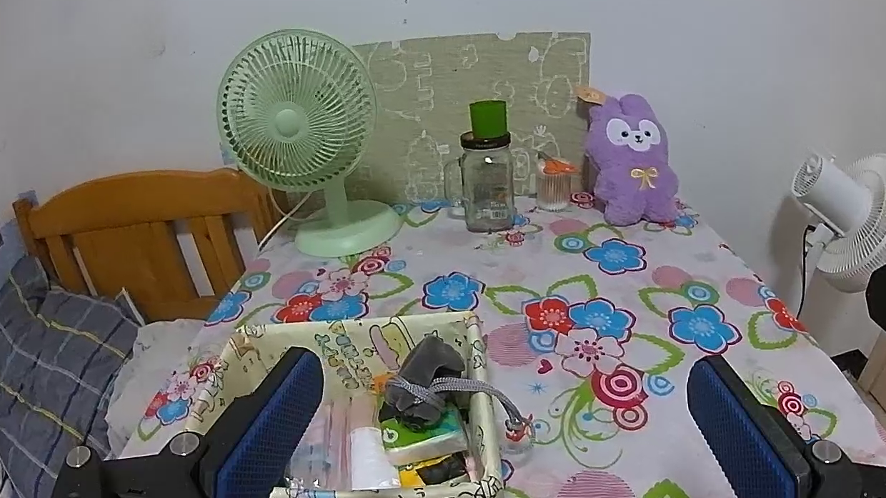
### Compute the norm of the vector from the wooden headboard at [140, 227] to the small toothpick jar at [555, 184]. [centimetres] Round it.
87

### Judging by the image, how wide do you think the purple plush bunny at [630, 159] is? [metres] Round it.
0.14

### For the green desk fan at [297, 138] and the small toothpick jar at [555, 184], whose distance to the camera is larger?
small toothpick jar

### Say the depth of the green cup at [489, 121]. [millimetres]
594

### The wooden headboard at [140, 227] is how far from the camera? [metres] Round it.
0.71

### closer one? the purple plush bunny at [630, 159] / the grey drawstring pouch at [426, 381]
grey drawstring pouch

